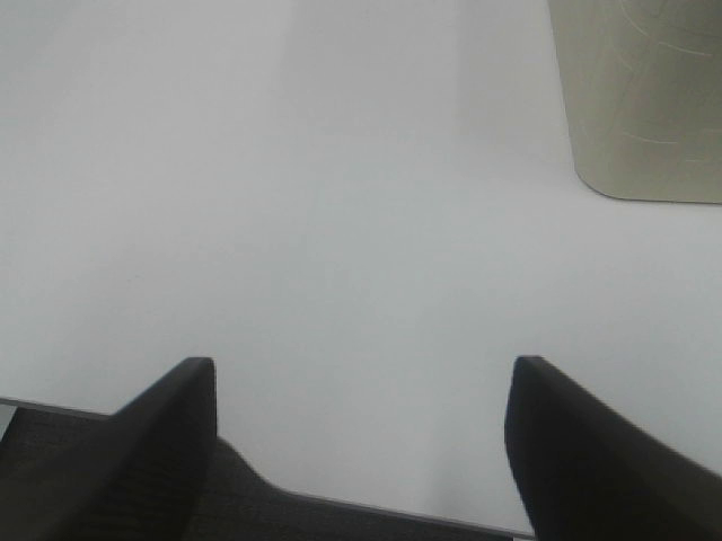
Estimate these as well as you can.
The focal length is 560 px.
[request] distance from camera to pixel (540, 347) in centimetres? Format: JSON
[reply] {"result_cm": 34.3}
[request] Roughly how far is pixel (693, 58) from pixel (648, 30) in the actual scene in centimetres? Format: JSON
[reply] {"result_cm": 2.7}
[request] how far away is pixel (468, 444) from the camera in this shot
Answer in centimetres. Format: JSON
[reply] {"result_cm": 31.5}
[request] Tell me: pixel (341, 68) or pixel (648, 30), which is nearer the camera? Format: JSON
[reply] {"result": "pixel (648, 30)"}
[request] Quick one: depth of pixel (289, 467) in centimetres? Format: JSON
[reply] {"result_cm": 31.2}
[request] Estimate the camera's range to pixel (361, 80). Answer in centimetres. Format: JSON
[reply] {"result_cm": 47.5}
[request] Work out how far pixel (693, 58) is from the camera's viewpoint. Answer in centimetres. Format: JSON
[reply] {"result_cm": 29.5}
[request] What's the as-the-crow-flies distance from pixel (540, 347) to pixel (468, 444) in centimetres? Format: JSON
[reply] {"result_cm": 7.5}
